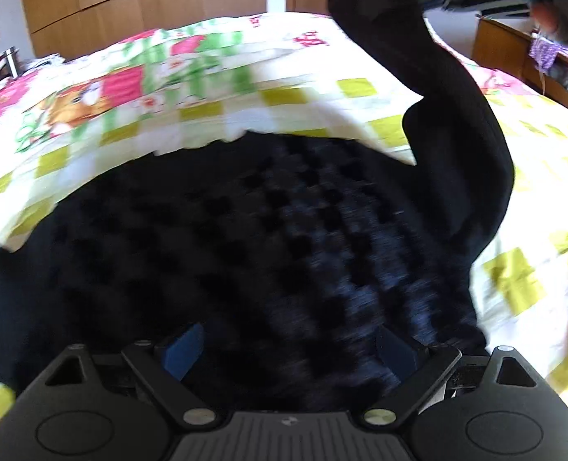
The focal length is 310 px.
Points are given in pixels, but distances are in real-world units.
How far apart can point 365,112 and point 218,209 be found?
231 millimetres

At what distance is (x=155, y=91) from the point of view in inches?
15.46

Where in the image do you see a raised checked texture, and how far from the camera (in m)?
(269, 236), 0.220 m

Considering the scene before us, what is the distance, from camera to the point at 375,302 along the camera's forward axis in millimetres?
186

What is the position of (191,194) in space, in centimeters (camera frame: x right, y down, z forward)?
(-7.7, -3.1, 25.0)

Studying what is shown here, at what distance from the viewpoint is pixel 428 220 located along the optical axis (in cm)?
22.3

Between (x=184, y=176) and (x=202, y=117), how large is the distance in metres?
0.118

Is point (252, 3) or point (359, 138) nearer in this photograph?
point (359, 138)

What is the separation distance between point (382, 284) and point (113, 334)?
0.590 ft

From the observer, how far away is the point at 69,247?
0.209m

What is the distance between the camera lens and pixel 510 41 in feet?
2.815

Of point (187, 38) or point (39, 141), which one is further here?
point (187, 38)

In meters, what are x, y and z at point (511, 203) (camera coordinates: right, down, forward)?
(0.228, -0.032, 0.246)

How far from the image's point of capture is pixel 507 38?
0.864m

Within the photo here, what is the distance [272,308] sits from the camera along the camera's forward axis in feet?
0.601

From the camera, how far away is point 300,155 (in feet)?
0.934

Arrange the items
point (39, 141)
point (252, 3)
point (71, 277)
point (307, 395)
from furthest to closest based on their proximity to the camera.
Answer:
point (252, 3)
point (39, 141)
point (71, 277)
point (307, 395)

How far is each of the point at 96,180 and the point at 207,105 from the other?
0.175 m
